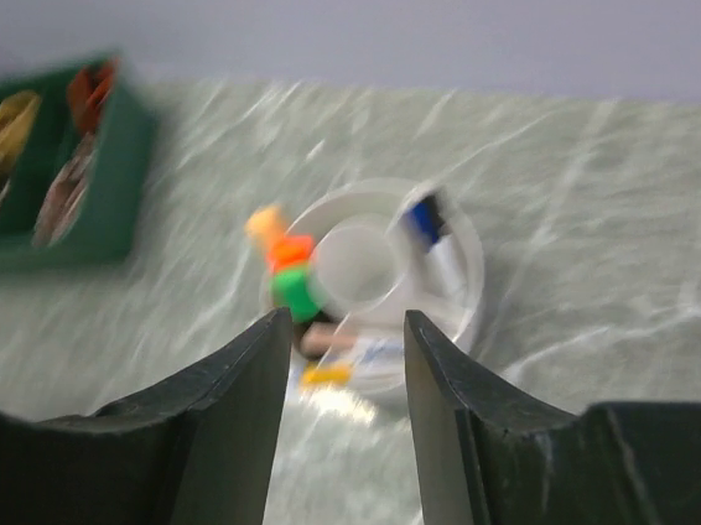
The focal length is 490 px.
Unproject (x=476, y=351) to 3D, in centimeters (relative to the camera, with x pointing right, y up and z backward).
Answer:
(10.0, -7.0, -38.5)

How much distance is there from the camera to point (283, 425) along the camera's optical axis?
40.4cm

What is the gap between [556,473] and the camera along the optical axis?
0.134 ft

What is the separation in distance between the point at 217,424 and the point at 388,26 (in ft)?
1.473

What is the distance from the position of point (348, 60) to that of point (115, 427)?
0.505 meters

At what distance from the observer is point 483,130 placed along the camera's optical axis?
0.467 metres

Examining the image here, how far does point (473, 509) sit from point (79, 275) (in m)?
0.564

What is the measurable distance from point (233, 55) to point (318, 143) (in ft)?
0.505

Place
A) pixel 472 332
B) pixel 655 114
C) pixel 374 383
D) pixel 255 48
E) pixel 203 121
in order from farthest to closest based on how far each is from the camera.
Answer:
pixel 203 121, pixel 255 48, pixel 655 114, pixel 472 332, pixel 374 383

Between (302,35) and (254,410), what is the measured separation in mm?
470

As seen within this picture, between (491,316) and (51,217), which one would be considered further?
(51,217)

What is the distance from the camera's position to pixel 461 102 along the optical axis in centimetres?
48.8

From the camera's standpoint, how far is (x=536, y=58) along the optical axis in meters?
0.431

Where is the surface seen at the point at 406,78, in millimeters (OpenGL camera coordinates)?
(59, 192, -504)

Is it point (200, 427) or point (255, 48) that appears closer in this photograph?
point (200, 427)

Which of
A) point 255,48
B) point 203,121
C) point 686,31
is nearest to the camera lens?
point 686,31

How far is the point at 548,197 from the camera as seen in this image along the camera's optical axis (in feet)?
1.380

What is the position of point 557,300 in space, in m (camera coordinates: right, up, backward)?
(0.165, -0.030, -0.383)

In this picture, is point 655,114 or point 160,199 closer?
point 655,114

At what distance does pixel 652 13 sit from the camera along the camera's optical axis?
0.361 m

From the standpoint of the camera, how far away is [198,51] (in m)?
0.567

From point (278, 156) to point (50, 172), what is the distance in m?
0.256

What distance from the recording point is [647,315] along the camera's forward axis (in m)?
0.361
